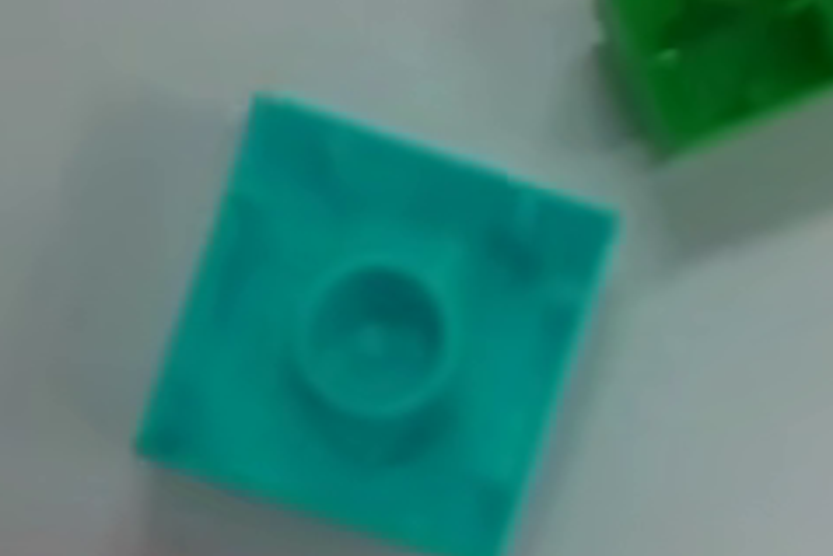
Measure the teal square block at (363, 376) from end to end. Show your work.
True size: about 3.1 cm
Edges: (316, 514), (440, 153)
Apparent size = sqrt((440 - 316)^2 + (514 - 153)^2) = 382 px
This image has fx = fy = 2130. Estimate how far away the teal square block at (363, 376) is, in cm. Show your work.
Depth = focal length * true size / apparent size = 2130 * 3.1 / 382 = 17.3 cm
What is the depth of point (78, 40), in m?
0.185
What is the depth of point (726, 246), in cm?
18.5
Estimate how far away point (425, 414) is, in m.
0.177
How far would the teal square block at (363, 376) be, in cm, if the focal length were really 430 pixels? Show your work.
Depth = focal length * true size / apparent size = 430 * 3.1 / 382 = 3.5 cm
